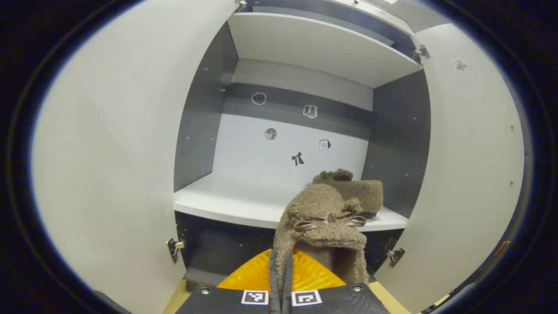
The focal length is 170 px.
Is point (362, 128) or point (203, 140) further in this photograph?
point (362, 128)

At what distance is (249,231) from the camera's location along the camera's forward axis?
1.206 feet

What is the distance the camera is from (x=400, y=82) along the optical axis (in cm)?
35.4

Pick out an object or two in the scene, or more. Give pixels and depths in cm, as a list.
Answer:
- fuzzy brown shoe (326, 226): 12.4 cm

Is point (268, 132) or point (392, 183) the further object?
point (268, 132)

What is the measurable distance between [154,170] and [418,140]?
1.658 ft

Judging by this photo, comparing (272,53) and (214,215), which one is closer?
(214,215)

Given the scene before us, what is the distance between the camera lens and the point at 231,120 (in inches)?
18.55

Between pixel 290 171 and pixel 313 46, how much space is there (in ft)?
1.39

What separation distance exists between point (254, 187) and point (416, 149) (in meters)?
0.42

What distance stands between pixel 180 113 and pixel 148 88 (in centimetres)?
9.7

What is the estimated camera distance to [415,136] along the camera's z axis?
0.30m

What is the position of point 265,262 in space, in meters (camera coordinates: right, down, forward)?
(-0.009, 0.087, 0.099)

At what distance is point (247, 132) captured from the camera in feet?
1.57

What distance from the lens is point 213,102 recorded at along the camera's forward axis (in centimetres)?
36.3

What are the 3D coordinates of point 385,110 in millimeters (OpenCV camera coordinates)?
(335, -173, 436)

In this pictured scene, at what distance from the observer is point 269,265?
0.313 feet

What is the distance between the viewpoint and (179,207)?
23.2 cm
